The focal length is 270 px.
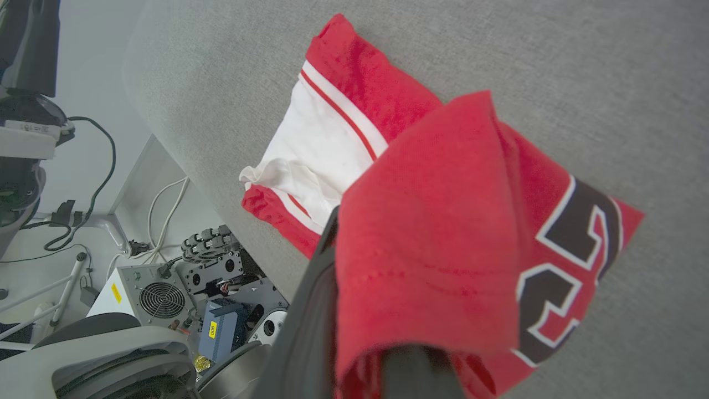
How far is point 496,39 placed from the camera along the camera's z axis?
0.582 ft

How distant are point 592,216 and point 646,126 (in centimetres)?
6.3

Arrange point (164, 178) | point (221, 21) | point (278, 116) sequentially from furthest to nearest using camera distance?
point (164, 178) → point (221, 21) → point (278, 116)

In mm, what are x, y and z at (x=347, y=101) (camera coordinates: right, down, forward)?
(-4, -69, 200)

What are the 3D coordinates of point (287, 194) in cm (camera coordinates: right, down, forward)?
(-5.5, -0.1, 22.8)

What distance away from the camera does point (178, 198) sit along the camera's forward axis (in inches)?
37.02

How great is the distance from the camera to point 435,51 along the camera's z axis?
0.194 m

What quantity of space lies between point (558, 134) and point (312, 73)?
0.545 ft

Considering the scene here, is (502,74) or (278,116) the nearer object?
(502,74)

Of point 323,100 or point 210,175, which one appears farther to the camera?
point 210,175

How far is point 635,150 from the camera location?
0.456 ft

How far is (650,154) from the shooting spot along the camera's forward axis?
0.446ft

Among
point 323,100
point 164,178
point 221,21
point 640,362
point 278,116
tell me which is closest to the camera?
point 640,362

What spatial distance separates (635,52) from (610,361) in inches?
6.72

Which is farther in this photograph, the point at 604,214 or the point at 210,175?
the point at 210,175

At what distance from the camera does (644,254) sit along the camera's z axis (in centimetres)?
13.3

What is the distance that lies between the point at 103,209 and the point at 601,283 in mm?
1373

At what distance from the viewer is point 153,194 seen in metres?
0.969

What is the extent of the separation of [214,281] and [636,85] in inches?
26.17

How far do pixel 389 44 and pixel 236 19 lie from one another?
0.199m

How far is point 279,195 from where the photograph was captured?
0.235 metres

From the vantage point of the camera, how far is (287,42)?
0.260m

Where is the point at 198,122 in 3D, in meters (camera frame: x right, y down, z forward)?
(-0.183, -0.086, 0.320)
